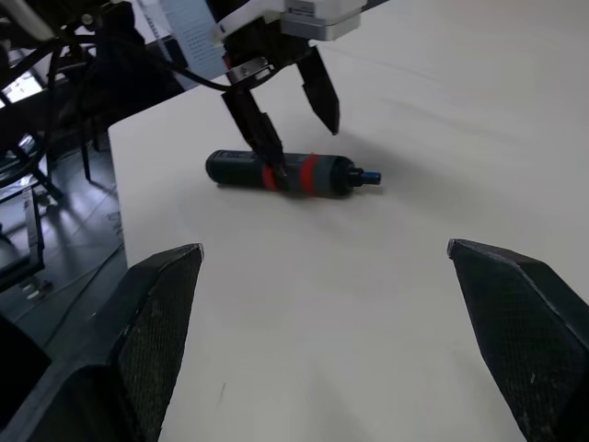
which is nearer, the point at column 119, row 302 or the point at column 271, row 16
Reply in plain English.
Between the point at column 119, row 302 and the point at column 271, row 16, the one more in the foreground is the point at column 119, row 302.
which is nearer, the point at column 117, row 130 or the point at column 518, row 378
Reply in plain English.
Between the point at column 117, row 130 and the point at column 518, row 378, the one more in the foreground is the point at column 518, row 378.
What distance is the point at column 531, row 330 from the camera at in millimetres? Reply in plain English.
The photo places the point at column 531, row 330 at a depth of 67 mm.
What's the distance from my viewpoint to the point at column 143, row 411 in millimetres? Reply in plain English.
The range from the camera to the point at column 143, row 411 is 64 mm.
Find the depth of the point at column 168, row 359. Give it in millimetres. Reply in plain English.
The point at column 168, row 359 lies at roughly 74 mm from the camera.
